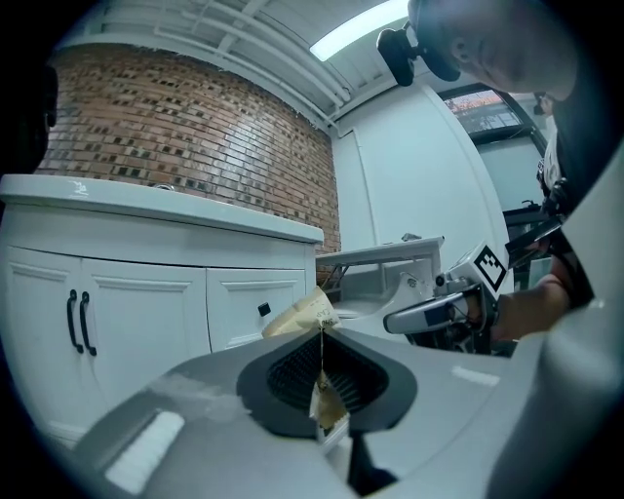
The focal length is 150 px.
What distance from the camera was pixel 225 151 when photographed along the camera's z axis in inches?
29.35

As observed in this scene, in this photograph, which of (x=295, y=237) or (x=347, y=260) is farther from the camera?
(x=347, y=260)

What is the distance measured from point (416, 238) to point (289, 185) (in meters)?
0.940

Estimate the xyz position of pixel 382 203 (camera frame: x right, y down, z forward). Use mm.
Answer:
(614, -437, 1224)

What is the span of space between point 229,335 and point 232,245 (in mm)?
219

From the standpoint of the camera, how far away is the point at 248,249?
1.185 feet

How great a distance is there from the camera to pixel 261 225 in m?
0.361

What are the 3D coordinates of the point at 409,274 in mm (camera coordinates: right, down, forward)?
(472, 114, 659)

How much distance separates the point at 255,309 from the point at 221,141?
103.6 cm

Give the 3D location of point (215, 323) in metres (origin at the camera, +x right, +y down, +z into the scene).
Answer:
(-0.222, 0.162, 0.278)

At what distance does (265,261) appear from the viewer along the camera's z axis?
0.391 metres

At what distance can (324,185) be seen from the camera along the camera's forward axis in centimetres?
139.2

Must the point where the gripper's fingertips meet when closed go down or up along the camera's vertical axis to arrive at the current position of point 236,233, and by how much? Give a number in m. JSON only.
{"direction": "up", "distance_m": 0.099}

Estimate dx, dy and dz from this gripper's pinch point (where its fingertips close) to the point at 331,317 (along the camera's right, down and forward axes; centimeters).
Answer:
(0.7, 0.3, 1.0)

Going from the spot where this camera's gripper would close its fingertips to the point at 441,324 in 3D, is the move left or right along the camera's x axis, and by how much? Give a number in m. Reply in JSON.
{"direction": "right", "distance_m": 0.135}

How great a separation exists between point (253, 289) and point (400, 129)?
1840 mm

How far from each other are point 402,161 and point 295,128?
108.2 cm

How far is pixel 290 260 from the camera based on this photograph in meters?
0.448

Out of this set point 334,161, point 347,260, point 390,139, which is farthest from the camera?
point 334,161

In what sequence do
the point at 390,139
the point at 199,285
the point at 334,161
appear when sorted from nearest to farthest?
the point at 199,285, the point at 390,139, the point at 334,161

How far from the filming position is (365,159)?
1349 millimetres

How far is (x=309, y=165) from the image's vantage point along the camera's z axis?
1.282m

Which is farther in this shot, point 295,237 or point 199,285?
point 295,237

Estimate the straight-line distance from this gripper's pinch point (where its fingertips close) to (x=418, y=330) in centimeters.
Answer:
12.4

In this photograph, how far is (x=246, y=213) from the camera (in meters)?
0.335

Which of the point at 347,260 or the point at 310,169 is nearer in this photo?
the point at 347,260

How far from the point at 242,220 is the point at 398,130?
5.686 ft
